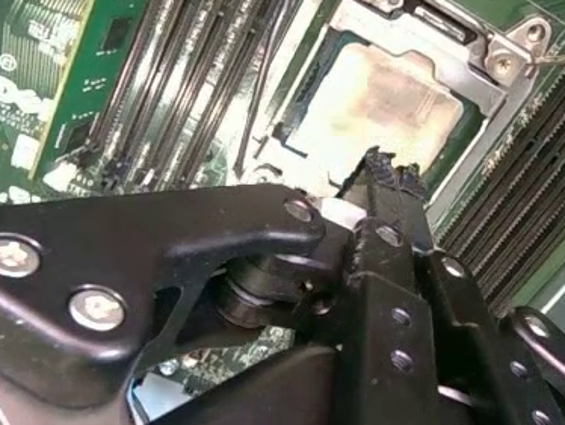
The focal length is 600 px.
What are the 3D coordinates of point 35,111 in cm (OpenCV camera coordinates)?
(-8.0, -3.3, 20.4)

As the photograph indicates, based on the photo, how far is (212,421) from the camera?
6.8cm

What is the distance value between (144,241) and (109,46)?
10.4 centimetres

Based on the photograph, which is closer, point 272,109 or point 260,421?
point 260,421

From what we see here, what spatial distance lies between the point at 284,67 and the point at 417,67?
4.0 cm

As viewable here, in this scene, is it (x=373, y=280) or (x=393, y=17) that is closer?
(x=373, y=280)

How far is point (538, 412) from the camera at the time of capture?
0.08 m

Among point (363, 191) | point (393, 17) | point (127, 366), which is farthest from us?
point (393, 17)

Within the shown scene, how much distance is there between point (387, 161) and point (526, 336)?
0.232 ft

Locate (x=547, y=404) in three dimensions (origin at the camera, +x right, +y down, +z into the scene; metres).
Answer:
(0.039, 0.029, 0.085)

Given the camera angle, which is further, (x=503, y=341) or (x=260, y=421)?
(x=503, y=341)

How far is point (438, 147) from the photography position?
0.622ft

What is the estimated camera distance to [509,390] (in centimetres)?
8.3

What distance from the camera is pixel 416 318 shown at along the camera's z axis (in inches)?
3.66

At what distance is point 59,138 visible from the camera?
177 mm

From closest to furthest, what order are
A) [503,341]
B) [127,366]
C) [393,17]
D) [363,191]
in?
[127,366] < [503,341] < [363,191] < [393,17]

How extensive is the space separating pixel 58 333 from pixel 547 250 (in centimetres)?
18.8

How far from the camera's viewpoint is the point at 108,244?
82 millimetres

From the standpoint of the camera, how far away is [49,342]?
66mm

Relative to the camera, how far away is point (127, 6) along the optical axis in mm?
170

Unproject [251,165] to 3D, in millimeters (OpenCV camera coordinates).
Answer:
(-10, -15, 201)

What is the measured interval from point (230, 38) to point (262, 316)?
0.341 feet

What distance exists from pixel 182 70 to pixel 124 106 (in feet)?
0.07
